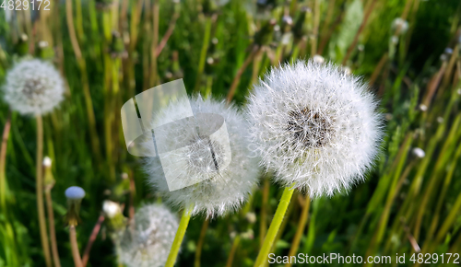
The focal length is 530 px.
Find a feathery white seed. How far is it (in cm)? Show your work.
Position in the image: (314, 126)
Endpoints: (265, 75), (363, 179)
Size in pixels = √((363 - 265)² + (179 - 75)²) = 143 px
Real size ≈ 5.3 cm
Depth = focal length · real size / size in pixels = 530 · 5.3 / 143 = 19.6 cm
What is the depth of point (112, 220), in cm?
25.3
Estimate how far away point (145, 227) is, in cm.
27.7
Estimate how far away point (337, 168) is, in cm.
19.6
